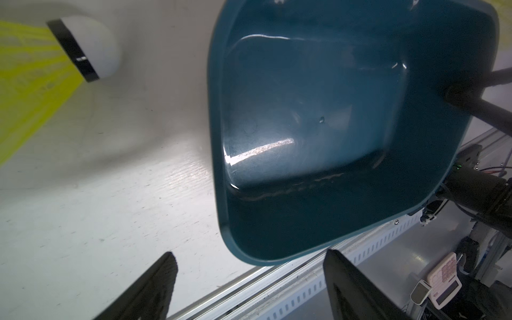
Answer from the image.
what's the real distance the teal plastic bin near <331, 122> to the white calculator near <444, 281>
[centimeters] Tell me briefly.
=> Best guess: 73.6 cm.
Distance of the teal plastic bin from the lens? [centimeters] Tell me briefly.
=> 18.2 cm from the camera.
